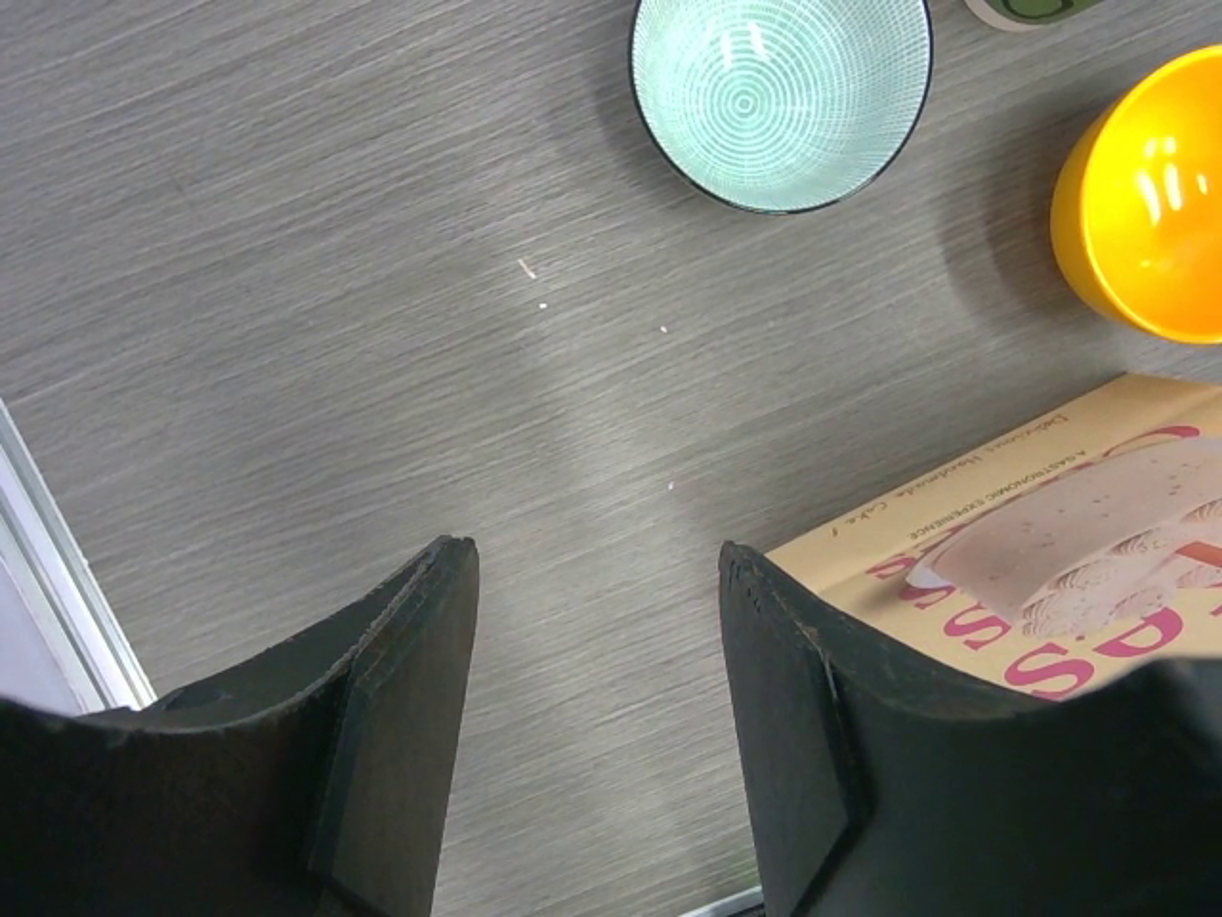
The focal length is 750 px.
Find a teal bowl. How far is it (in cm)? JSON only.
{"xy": [778, 104], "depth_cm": 31.8}
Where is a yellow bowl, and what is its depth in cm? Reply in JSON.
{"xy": [1138, 186], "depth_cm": 32.3}
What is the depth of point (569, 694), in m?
0.369
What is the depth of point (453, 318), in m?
0.339
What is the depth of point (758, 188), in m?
0.308
